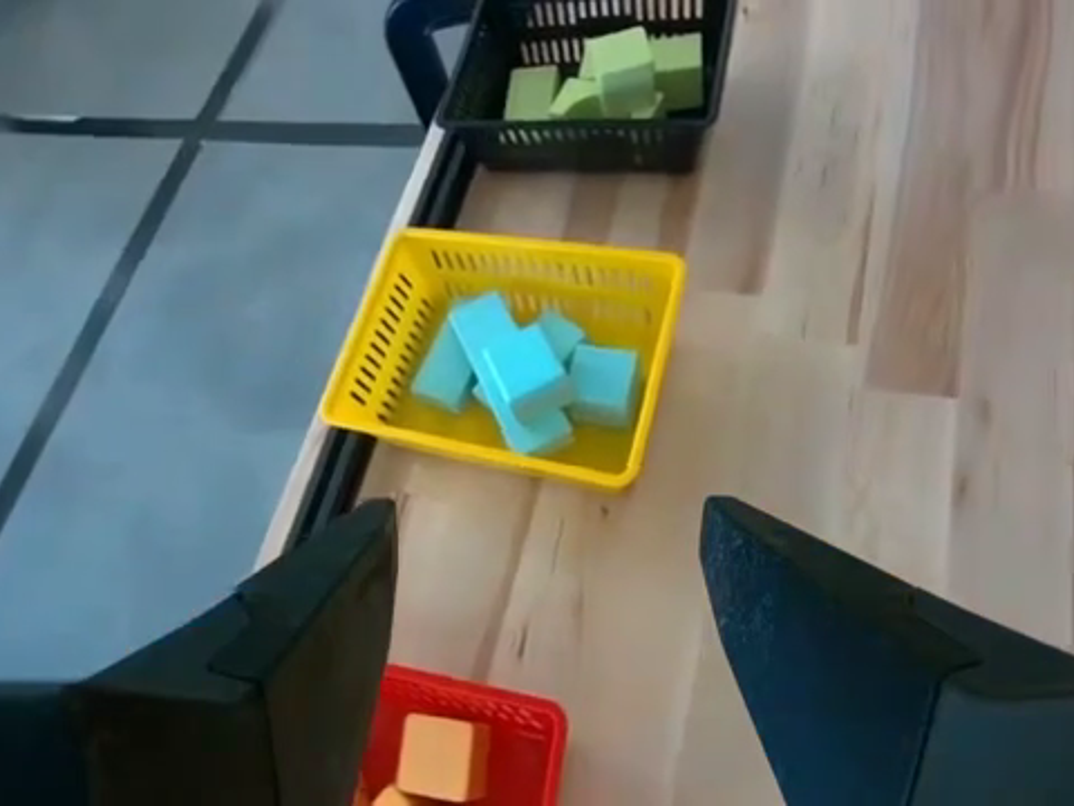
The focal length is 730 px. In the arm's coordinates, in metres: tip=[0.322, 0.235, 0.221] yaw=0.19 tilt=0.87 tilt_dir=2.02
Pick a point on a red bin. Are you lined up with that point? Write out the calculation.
Red bin: at (488, 728)
Where the gripper would land, going straight down: (675, 697)
Error right in the picture ~ -0.081 m
Error up in the picture ~ -0.011 m
Picture right, in the arm's axes = (cos(yaw), sin(yaw)) = (cos(0.19), sin(0.19)) = (0.982, 0.189)
Picture up, in the arm's axes = (-sin(yaw), cos(yaw)) = (-0.189, 0.982)
Move = error right * picture right + error up * picture up = -0.081 * (0.982, 0.189) + (-0.011) * (-0.189, 0.982) = (-0.077, -0.026) m
New position = tip + move = (0.322, 0.235) + (-0.077, -0.026) = (0.245, 0.209) m
Length of the move = sqrt((-0.077)**2 + (-0.026)**2) = 0.081 m
Lined up (within 0.02 m)? 0.081 >= 0.02, so no
